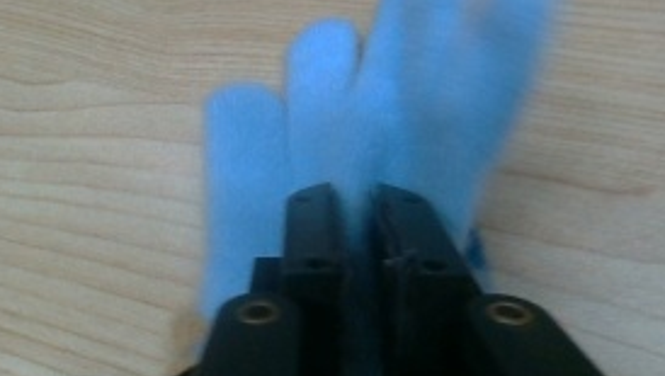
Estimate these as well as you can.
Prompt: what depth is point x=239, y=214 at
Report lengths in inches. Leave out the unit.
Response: 4.0

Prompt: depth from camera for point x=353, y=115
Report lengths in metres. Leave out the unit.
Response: 0.104

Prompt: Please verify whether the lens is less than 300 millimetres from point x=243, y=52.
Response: Yes.

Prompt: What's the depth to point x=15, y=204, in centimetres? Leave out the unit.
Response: 13.5

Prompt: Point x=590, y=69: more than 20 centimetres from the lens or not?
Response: No.

